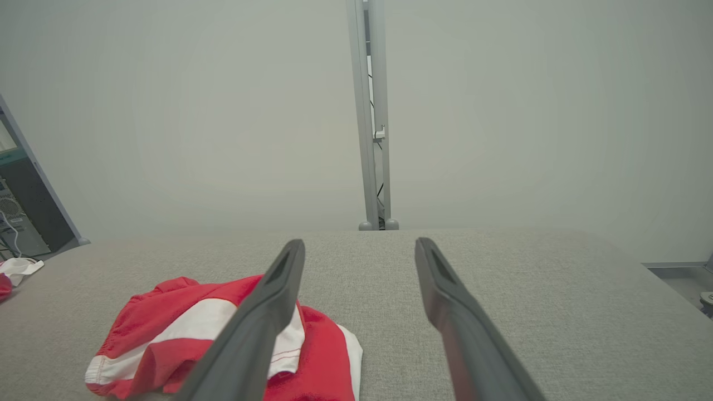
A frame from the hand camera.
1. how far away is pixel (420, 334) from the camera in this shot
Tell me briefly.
About 27.4 cm from the camera.
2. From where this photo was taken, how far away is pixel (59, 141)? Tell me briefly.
75.0 cm, roughly.
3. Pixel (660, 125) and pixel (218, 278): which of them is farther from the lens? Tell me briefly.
Pixel (660, 125) is farther.
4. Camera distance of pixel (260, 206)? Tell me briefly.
Looks like 81.0 cm.
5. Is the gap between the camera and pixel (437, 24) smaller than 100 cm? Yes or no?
Yes.
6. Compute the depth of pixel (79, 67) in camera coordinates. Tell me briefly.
Maybe 65.7 cm.
